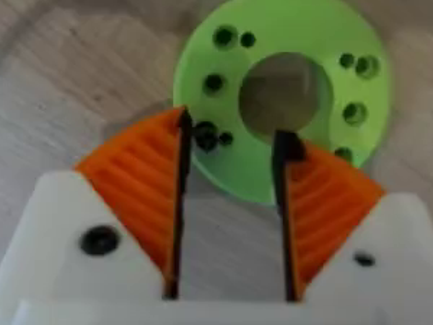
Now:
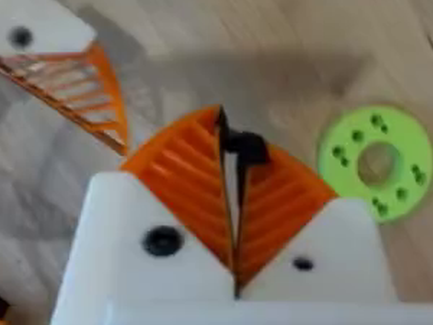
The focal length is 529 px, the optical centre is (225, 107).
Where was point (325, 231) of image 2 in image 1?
moved
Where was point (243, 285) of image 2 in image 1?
on the gripper
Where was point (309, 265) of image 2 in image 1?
on the gripper
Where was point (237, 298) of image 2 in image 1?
on the gripper
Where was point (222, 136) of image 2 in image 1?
on the gripper
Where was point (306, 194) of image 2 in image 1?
on the gripper
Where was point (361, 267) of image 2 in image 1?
on the gripper
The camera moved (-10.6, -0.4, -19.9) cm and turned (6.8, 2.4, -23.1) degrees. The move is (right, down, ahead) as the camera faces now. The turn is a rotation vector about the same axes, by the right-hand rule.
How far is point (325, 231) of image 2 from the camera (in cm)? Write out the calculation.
In image 1: it moved, so can't triangulate
Estimated depth: about 15.8 cm
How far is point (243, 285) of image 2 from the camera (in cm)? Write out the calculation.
In image 1: it moves with the camera, so can't triangulate
Estimated depth: about 13.9 cm
